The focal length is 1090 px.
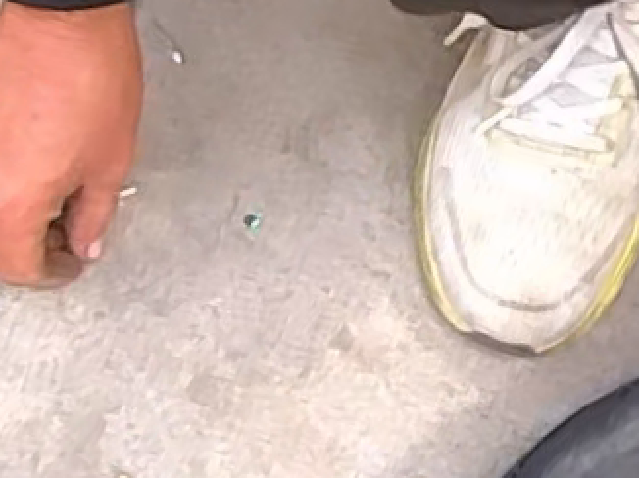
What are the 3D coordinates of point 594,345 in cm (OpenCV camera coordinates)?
(12.8, 5.0, 49.9)

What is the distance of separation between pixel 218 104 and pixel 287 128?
0.039 m

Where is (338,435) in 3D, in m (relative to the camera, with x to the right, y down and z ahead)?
(0.009, 0.090, 0.496)

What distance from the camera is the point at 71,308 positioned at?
0.529 metres

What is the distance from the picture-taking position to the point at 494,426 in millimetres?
491

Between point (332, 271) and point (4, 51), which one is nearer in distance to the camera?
point (4, 51)

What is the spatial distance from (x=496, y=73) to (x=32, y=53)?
19.6 cm

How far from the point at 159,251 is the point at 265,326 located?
6.6 cm

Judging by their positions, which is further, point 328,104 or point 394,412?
point 328,104

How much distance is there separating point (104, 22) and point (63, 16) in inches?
0.64

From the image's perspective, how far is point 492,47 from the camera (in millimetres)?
497

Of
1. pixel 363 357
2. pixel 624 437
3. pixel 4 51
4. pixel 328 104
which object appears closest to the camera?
pixel 624 437

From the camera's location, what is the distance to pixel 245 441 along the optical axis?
49.9 centimetres

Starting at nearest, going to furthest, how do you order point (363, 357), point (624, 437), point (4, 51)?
point (624, 437) < point (4, 51) < point (363, 357)

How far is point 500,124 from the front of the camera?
0.479m

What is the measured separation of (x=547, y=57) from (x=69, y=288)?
24.8cm

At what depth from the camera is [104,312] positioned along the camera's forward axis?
0.528 metres

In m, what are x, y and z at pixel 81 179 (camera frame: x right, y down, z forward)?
(-0.101, -0.025, 0.475)

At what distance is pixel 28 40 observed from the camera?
1.490ft

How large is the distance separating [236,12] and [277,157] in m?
0.089

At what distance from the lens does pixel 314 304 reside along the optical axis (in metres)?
0.522

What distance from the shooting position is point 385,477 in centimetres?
48.6

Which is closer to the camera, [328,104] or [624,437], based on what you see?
[624,437]
